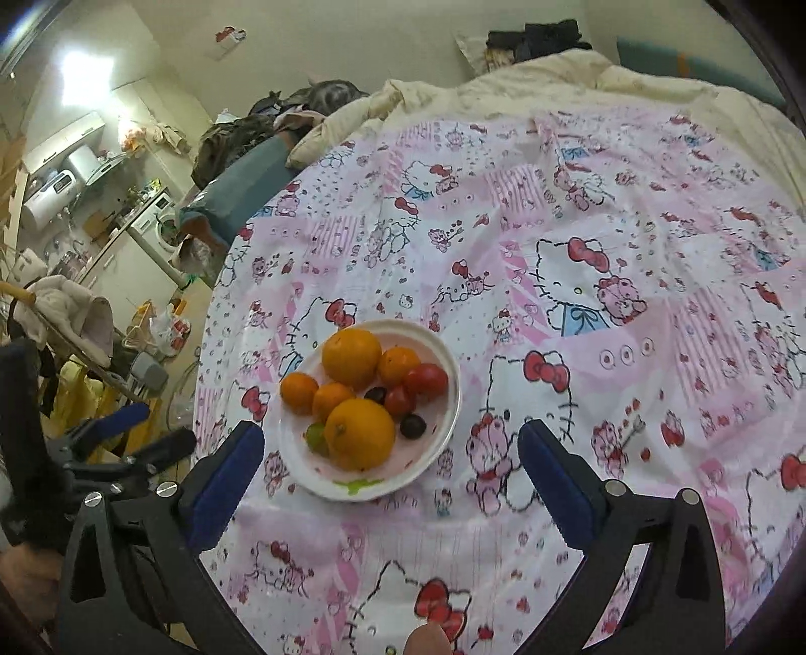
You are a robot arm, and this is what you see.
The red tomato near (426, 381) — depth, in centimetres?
Approximately 27.0 cm

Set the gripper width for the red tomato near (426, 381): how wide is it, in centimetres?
Approximately 3.7 cm

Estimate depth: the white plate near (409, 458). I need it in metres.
Approximately 0.255 m

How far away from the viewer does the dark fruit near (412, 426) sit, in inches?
Approximately 10.5 in

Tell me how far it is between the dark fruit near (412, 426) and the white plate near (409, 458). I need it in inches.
Approximately 1.1 in

